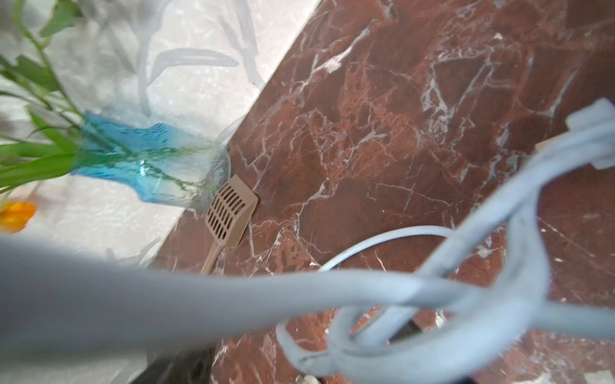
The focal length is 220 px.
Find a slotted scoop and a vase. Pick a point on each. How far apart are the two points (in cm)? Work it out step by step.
Slotted scoop: pixel (233, 204), depth ≈ 34.2 cm
Vase: pixel (174, 165), depth ≈ 34.1 cm
Offset across the image ≈ 11.0 cm
Depth offset = 34.2 - 34.1 = 0.1 cm
Straight-line distance = sqrt(offset across the image^2 + depth offset^2) = sqrt(11.0^2 + 0.1^2) = 11.0 cm
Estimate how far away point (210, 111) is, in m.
0.40
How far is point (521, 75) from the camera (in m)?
0.17
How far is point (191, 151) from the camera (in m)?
0.35
